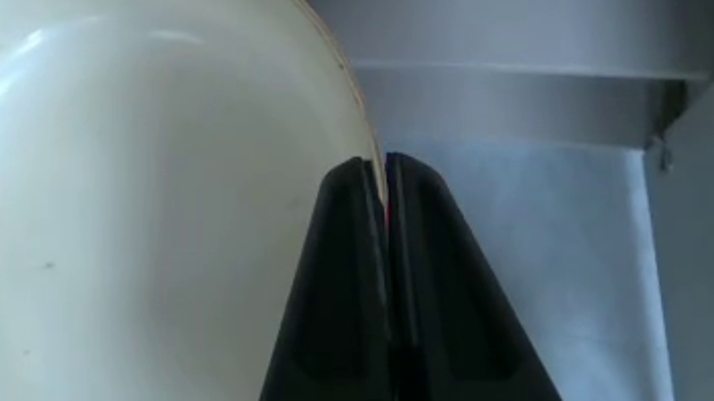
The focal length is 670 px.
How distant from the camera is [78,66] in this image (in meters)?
0.169

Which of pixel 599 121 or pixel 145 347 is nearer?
pixel 145 347

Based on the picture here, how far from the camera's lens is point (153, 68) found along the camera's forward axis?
6.54 inches

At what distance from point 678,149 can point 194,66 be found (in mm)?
526

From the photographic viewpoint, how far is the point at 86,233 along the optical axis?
0.169m

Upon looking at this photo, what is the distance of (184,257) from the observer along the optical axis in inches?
6.53

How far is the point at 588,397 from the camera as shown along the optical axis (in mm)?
894

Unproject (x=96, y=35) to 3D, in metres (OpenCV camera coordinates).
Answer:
(-0.066, -0.042, 0.166)

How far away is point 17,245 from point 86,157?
0.092 ft

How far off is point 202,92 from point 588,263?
0.830 metres

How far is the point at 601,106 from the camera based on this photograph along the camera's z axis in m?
0.795

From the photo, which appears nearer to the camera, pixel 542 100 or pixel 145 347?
pixel 145 347

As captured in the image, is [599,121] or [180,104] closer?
[180,104]

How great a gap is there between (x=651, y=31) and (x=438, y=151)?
460 mm

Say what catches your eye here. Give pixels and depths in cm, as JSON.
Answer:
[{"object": "plate", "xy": [70, 237], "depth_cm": 16.8}]

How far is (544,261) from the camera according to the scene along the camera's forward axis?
926 millimetres

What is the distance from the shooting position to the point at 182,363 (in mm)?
161

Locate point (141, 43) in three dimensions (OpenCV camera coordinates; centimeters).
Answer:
(-5.4, -3.9, 16.5)
